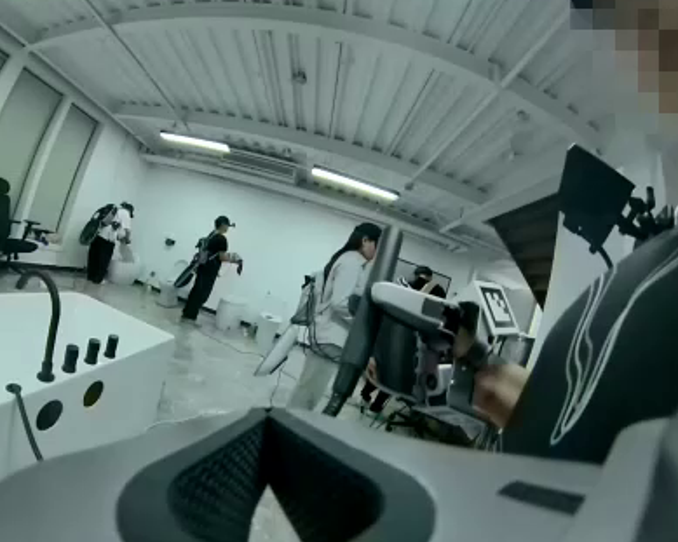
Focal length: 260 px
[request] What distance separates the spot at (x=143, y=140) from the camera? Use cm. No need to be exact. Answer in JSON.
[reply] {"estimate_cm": 348}
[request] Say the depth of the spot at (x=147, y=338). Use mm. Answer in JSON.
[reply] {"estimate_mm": 965}
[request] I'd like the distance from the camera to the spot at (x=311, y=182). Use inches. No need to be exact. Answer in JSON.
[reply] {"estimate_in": 175}
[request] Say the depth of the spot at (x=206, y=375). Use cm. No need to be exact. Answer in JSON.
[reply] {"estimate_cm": 195}
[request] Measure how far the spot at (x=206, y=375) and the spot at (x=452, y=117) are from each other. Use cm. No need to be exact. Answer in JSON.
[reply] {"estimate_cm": 312}
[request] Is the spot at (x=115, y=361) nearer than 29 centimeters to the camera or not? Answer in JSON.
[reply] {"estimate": false}
